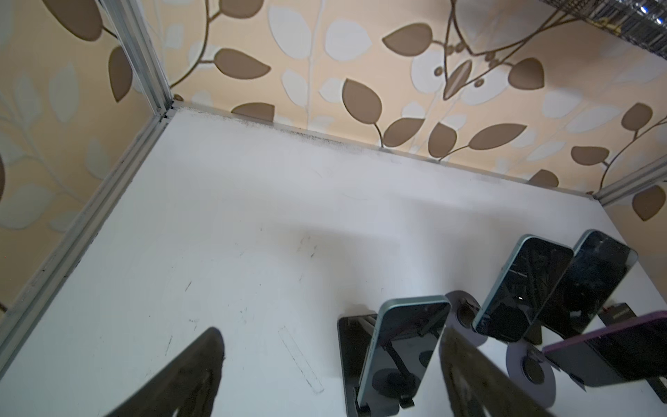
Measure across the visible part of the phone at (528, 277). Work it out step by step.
True size ≈ 14.5 cm
Opposite edges: (493, 337), (550, 241)
Size in the image = √((550 - 493)² + (337 - 241)²) = 112 px
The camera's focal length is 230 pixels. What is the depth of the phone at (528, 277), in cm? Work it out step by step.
Distance from the camera = focal length × true size / size in the image = 230 × 14.5 / 112 = 29.8 cm
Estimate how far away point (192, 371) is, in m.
0.074
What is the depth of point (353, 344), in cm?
32.8
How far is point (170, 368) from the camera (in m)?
0.070
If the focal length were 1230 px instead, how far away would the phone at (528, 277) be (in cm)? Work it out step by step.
Distance from the camera = focal length × true size / size in the image = 1230 × 14.5 / 112 = 159.2 cm
